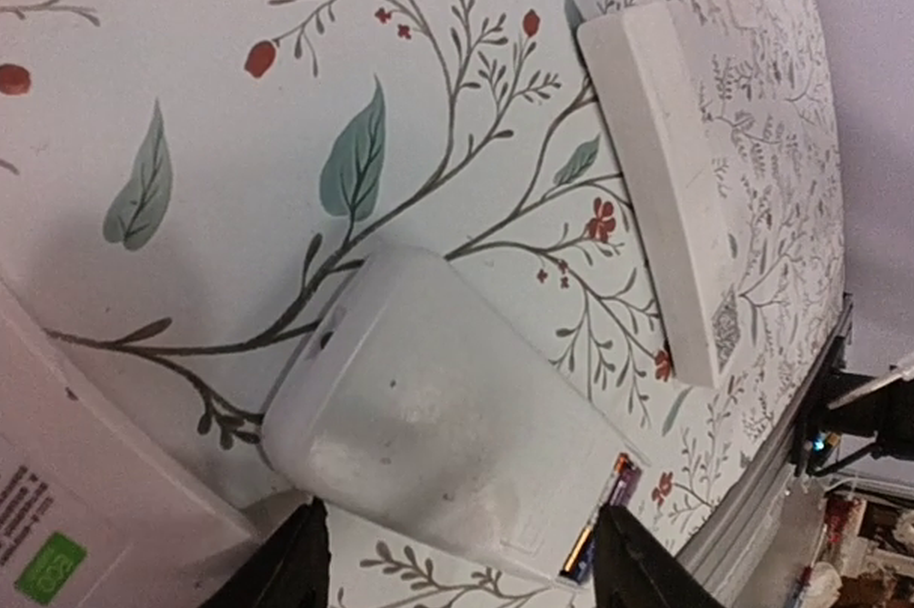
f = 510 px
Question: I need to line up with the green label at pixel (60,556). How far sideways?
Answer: Close to 0.063 metres to the left.

